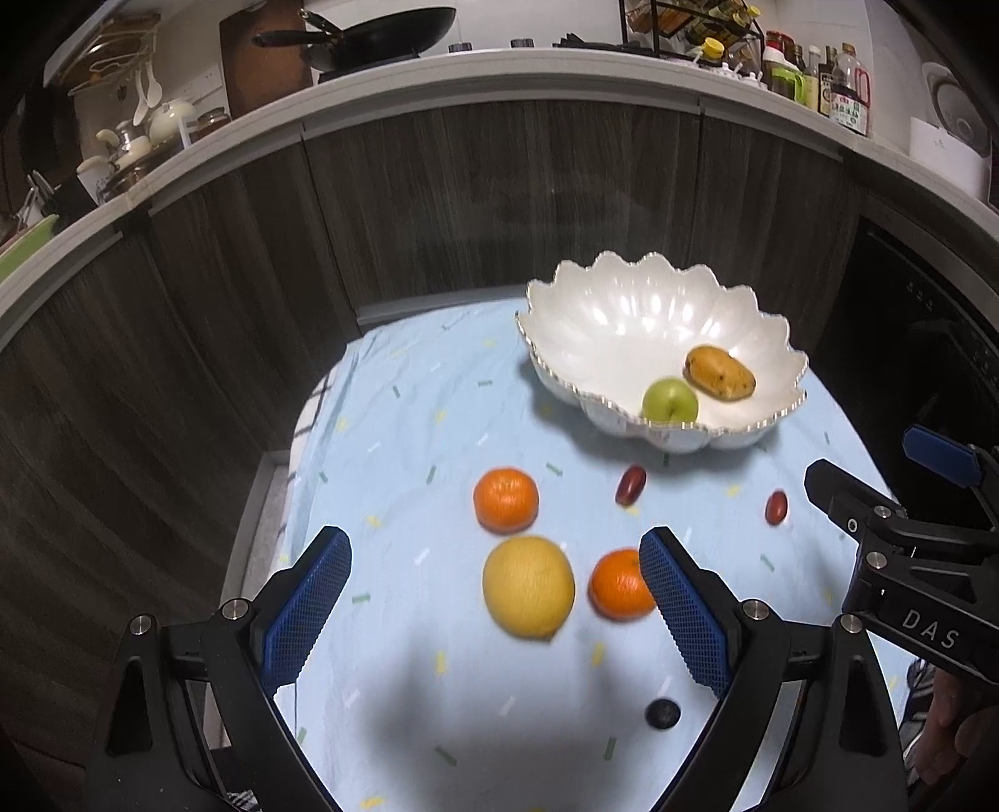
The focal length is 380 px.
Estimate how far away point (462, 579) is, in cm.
24.3
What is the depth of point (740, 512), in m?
0.251
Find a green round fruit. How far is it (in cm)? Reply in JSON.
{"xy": [671, 401], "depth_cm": 27.7}
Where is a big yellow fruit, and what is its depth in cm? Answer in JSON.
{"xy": [529, 584], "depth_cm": 19.3}
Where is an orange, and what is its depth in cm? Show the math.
Position in the image: (504, 497)
Opposite edges: (473, 500), (539, 500)
Size in pixels = 539 - 473 = 66 px
Actual size ≈ 4.4 cm
Depth = focal length * actual size / size in pixels = 380 * 4.4 / 66 = 25.3 cm
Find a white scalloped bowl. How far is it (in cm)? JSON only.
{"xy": [615, 325], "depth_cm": 41.1}
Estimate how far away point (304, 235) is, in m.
0.501
